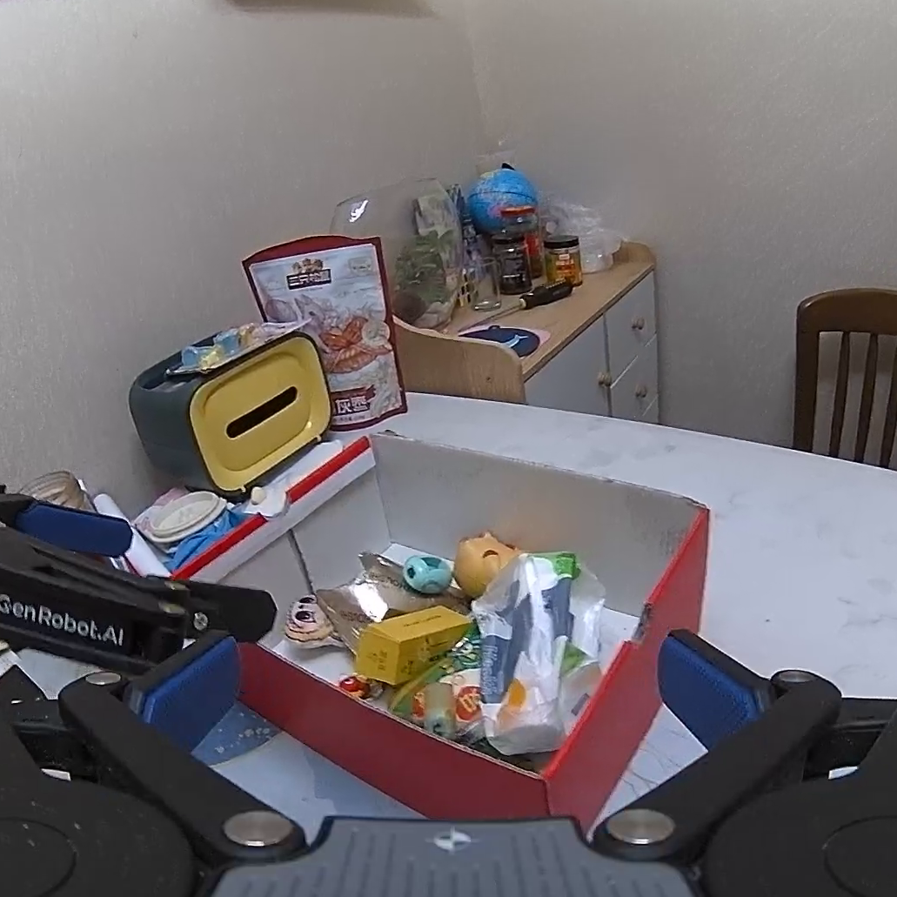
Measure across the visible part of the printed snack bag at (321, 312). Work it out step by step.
True span ~ 23.5 cm
Opposite edges: (308, 238), (343, 430)
Span in pixels = sqrt((343 - 308)**2 + (430 - 238)**2) = 195 px
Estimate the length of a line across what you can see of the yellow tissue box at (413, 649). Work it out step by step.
True span ~ 3.9 cm
Opposite edges: (403, 615), (420, 672)
Span in pixels = sqrt((420 - 403)**2 + (672 - 615)**2) = 59 px
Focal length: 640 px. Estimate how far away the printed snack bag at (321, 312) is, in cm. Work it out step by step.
Distance from the camera = focal length * true span / span in pixels = 640 * 23.5 / 195 = 77.1 cm
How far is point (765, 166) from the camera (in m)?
0.956
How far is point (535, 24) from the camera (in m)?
1.018
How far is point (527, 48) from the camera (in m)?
1.053
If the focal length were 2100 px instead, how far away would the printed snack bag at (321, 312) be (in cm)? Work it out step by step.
Distance from the camera = focal length * true span / span in pixels = 2100 * 23.5 / 195 = 253.1 cm
